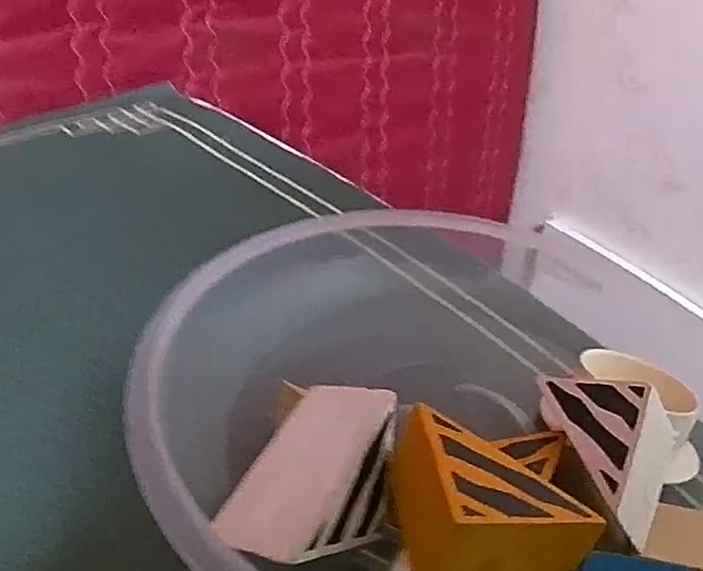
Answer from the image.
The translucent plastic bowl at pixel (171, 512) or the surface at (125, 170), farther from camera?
surface at (125, 170)
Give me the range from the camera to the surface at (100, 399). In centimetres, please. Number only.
23.6
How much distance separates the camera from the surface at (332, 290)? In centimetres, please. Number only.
28.3
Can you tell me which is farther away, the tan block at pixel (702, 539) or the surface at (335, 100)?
surface at (335, 100)
